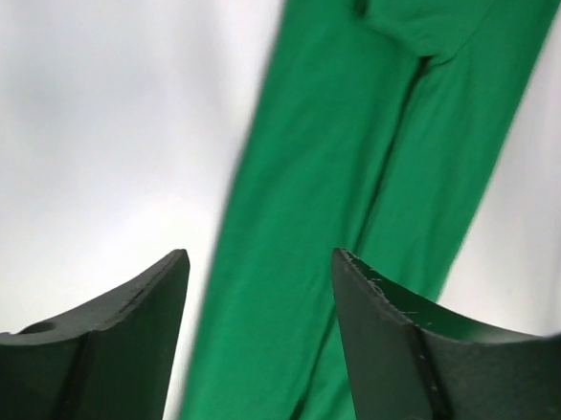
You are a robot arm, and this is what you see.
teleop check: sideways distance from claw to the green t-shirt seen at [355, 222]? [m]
It's 0.073 m right.
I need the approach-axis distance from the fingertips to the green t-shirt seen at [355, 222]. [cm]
That'd be 9.6 cm.
